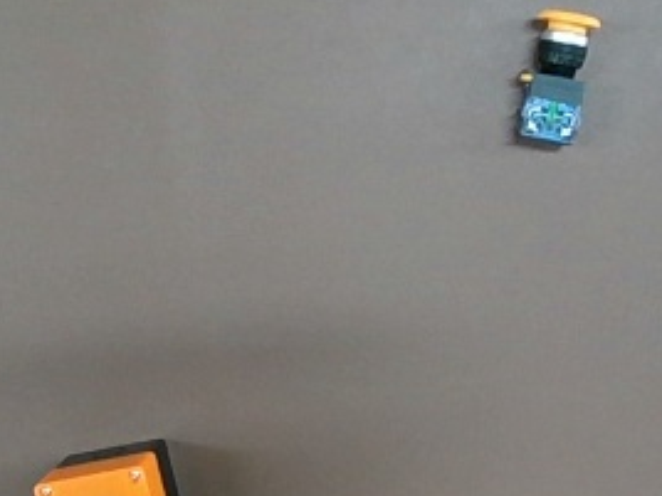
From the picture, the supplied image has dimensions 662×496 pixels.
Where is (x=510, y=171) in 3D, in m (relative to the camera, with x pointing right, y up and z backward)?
(0.115, 0.048, -0.617)

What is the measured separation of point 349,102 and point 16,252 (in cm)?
24.1

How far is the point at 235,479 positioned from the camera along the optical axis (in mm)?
648

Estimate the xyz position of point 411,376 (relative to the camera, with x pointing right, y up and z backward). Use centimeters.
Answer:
(5.4, -8.7, -63.4)

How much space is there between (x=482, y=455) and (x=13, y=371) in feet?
1.060

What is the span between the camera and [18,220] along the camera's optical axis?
2.103 ft

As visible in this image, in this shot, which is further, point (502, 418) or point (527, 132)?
point (502, 418)

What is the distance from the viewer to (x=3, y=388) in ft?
2.139

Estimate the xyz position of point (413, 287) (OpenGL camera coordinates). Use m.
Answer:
(0.055, -0.027, -0.628)

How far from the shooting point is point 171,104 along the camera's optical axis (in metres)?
0.628

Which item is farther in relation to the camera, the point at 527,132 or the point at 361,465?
the point at 361,465

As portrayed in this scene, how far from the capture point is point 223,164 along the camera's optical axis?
2.064 ft

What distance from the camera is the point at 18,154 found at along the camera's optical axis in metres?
0.637

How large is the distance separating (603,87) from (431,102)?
0.358 feet

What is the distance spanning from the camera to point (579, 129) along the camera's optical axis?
0.612 meters

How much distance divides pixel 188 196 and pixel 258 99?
0.251 feet

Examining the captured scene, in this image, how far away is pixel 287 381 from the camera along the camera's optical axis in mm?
640

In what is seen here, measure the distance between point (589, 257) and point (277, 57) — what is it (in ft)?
0.778

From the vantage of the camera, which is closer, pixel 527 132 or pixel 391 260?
pixel 527 132

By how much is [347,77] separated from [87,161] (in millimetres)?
176

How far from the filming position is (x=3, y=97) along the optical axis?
63.4 centimetres
